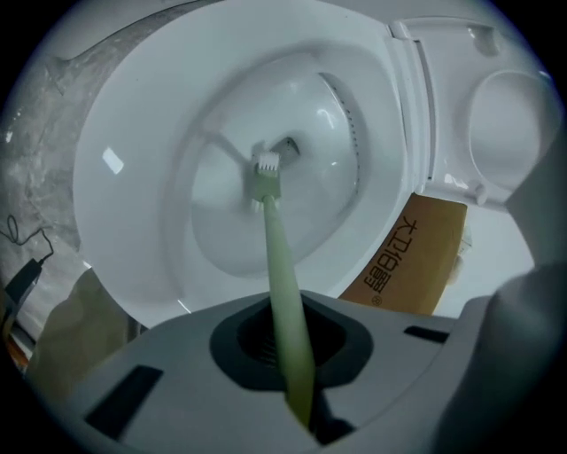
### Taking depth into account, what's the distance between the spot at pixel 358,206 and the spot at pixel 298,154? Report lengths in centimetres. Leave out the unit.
21.7

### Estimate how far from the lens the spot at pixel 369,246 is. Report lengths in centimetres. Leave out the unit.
20.3

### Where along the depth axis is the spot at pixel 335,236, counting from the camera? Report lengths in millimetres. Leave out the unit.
245

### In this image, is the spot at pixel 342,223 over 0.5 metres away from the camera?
no

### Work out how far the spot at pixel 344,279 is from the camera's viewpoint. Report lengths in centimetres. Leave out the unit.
18.8

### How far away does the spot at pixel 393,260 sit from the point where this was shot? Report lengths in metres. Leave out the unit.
0.401

